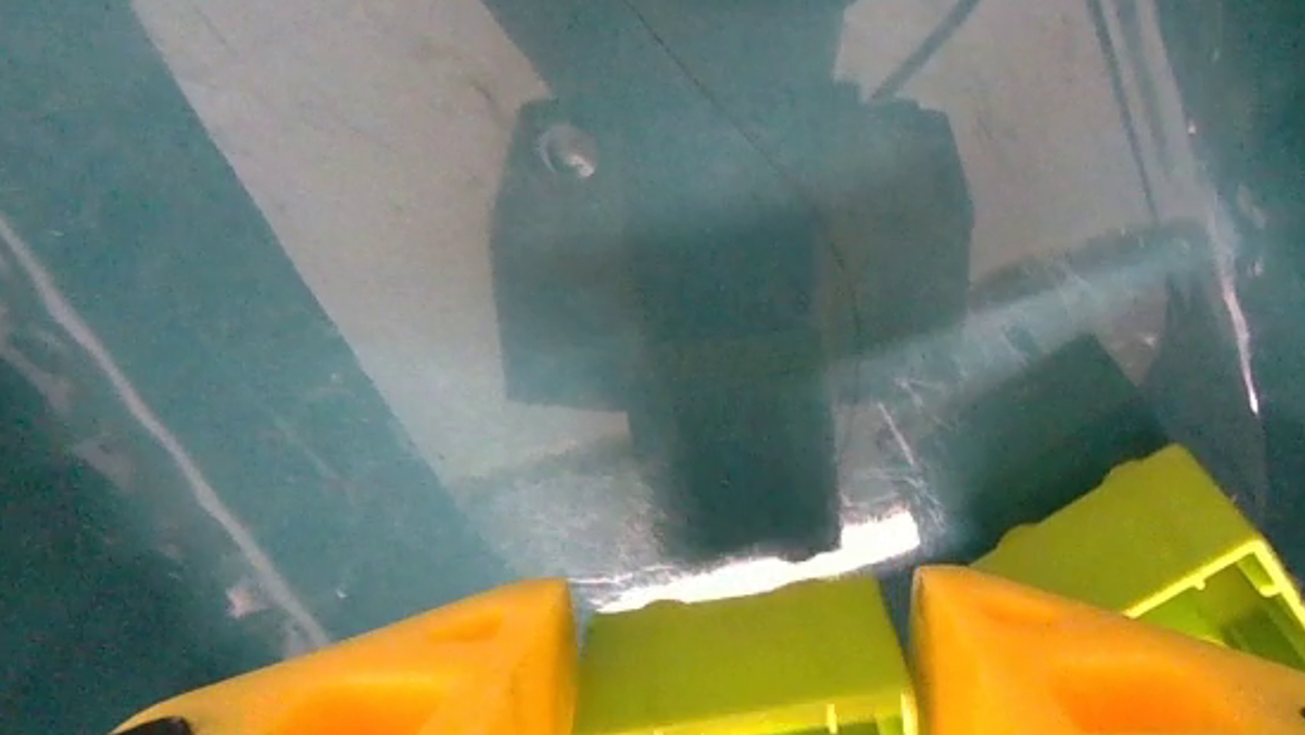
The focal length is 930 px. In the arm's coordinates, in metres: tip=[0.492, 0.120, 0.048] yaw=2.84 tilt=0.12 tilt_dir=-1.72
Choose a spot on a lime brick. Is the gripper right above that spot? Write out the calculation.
Lime brick: at (735, 710)
Spot straight below the gripper: (743, 619)
Error right in the picture ≈ -0.001 m
Error up in the picture ≈ 0.002 m
Picture right, in the arm's axes = (cos(yaw), sin(yaw)) = (cos(2.84), sin(2.84)) = (-0.955, 0.297)
Picture up, in the arm's axes = (-sin(yaw), cos(yaw)) = (-0.297, -0.955)
Move = error right × picture right + error up × picture up = -0.001 × (-0.955, 0.297) + 0.002 × (-0.297, -0.955) = (0.000, -0.002) m
Goal = tip + move = (0.492, 0.120) + (0.000, -0.002) = (0.492, 0.118) m
Distance to move = √(0.000² + (-0.002)²) = 0.002 m
Lined up (within 0.02 m)? 0.002 < 0.02, so yes
